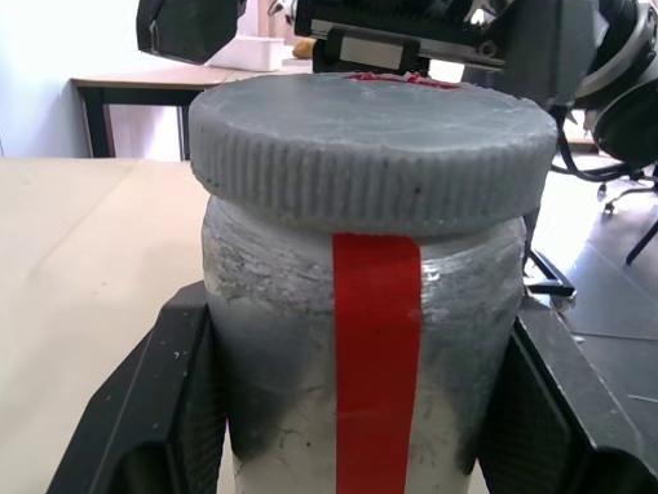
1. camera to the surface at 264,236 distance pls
around 62 millimeters
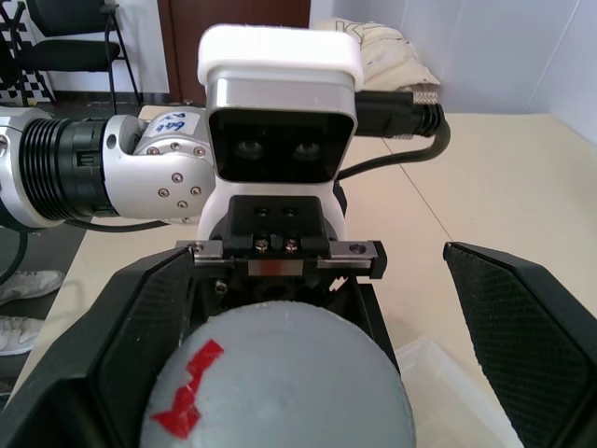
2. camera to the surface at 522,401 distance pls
around 70 millimeters
